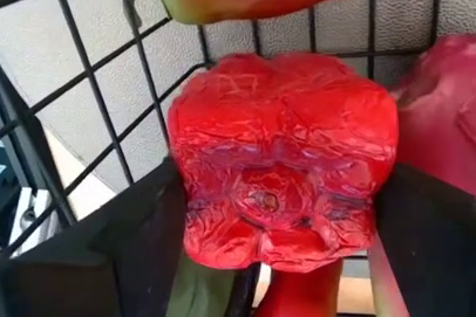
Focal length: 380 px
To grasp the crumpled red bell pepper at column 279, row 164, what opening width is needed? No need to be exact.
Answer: 5cm, roughly.
